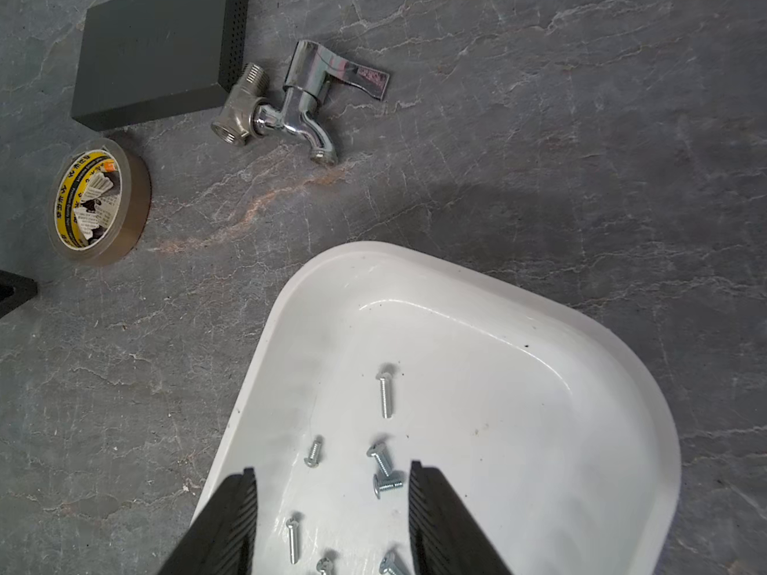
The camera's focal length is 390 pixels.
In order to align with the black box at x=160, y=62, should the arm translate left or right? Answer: Left
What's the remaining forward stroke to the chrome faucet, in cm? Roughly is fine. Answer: Approximately 22cm
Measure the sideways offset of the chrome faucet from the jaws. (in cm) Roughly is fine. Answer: Left by 6cm
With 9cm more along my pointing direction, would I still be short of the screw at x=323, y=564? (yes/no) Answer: No
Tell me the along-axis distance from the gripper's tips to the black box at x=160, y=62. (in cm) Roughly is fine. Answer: Approximately 29cm
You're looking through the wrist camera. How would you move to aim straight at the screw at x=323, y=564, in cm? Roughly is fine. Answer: Left by 1cm, down by 15cm
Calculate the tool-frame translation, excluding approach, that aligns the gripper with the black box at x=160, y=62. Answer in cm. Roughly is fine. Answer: Left by 14cm, up by 9cm
